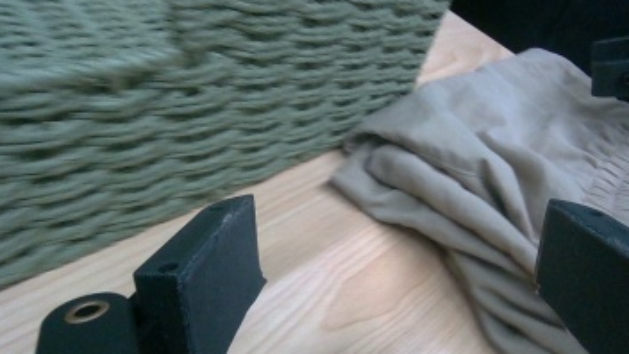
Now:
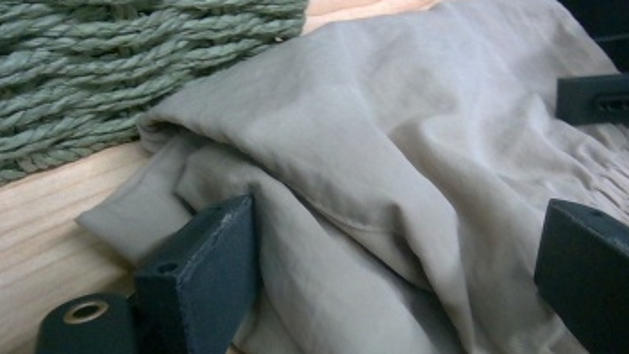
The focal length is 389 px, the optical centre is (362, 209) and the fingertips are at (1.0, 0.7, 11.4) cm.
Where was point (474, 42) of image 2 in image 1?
[508, 87]
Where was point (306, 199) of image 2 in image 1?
[439, 163]
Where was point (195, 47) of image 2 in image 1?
[371, 99]
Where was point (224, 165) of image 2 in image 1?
[395, 153]
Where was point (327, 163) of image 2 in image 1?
[450, 144]
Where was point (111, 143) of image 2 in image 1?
[328, 149]
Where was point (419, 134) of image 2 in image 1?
[488, 136]
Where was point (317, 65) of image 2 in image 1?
[429, 103]
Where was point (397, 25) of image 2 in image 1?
[460, 81]
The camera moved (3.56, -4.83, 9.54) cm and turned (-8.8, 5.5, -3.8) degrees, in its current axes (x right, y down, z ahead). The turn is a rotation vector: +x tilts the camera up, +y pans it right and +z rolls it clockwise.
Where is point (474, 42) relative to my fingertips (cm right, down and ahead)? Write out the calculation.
In image 1: (508, 87)
Lens distortion: small, but the point shifts too little to triangulate reliably
Depth by eye ≈ 19.5 cm
Right of the camera = (x - centre x) * depth / focal length = (474 - 362) * 19.5 / 389 = 5.6 cm
Down from the camera = (y - centre y) * depth / focal length = (42 - 209) * 19.5 / 389 = -8.4 cm
Offset = (right, down, depth) - fingertips = (5.6, -8.4, 19.5) - (1.0, 0.7, 11.4) = (4.6, -9.1, 8.1) cm
If I closed now, would that point be between the fingertips? no
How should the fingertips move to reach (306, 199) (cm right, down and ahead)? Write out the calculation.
In image 1: (439, 163)
Lens distortion: small
With the camera's turn undone = (439, 163) rotated by (8.8, -5.5, 3.8) degrees = (407, 106)
Disparity in x = 407 - 306 = 101 px
Pixels from centre = 407 - 362 = 45 px
Depth = (focal length * move right - pixels from centre * move ahead) / disparity = (389 * 3.56 - 45 * 9.54) / 101 = (1384.84 - 429.3) / 101 = 955.54 / 101 = 9.5 cm
Right of the camera = (x - centre x) * depth / focal length = (306 - 362) * 9.5 / 389 = -1.4 cm
Down from the camera = (y - centre y) * depth / focal length = (199 - 209) * 9.5 / 389 = -0.2 cm
Offset = (right, down, depth) - fingertips = (-1.4, -0.2, 9.5) - (1.0, 0.7, 11.4) = (-2.4, -0.9, -1.9) cm
If I closed now, would that point be between the fingertips? maybe
